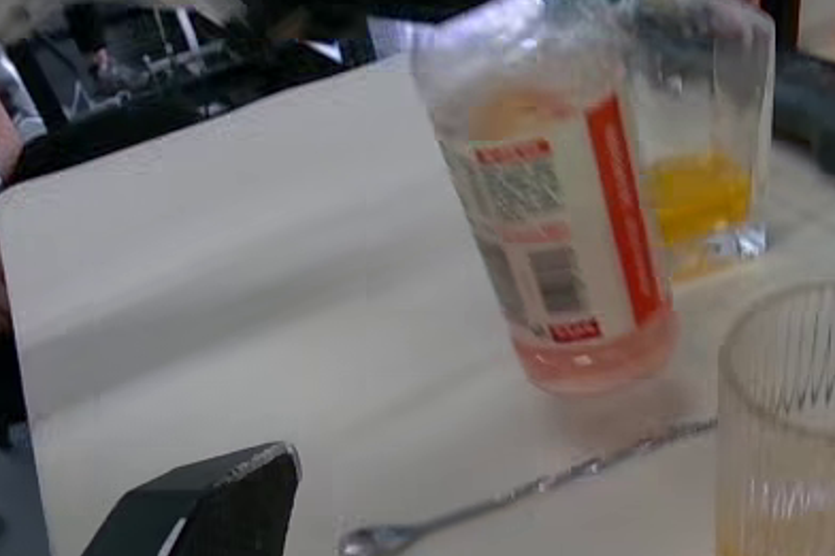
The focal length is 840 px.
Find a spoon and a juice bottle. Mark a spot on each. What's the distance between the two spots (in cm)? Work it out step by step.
Spoon: pixel (367, 546), depth ≈ 30.5 cm
Juice bottle: pixel (518, 77), depth ≈ 24.9 cm
Difference in the image plane ≈ 15.8 cm
Depth difference = 30.5 - 24.9 = 5.6 cm
Distance = √(difference in the image plane² + depth difference²) = √(15.8² + 5.6²) = 16.8 cm
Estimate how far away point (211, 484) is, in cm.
7.8
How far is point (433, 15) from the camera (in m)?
0.262
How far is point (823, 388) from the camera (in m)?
0.251
